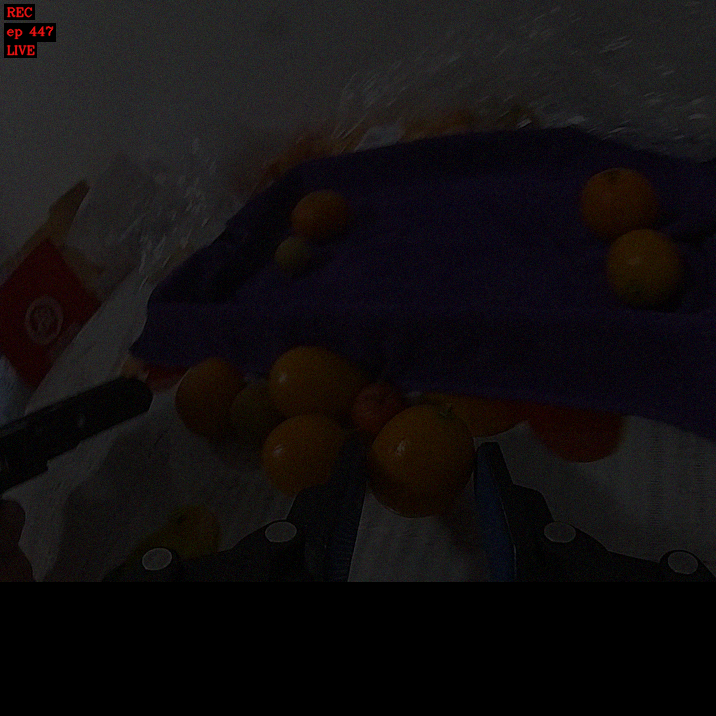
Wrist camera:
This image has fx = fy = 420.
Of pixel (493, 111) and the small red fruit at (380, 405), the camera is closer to the small red fruit at (380, 405).
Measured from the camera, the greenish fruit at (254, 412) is 169 mm away.
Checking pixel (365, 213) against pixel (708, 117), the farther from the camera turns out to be pixel (365, 213).
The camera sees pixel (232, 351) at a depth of 220 mm.
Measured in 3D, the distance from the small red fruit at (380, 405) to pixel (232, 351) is 106 mm.
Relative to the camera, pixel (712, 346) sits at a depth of 93 mm.
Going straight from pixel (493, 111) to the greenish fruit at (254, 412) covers 321 mm.
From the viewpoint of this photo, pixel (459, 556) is 108 mm away.
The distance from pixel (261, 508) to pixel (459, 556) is 84 mm.
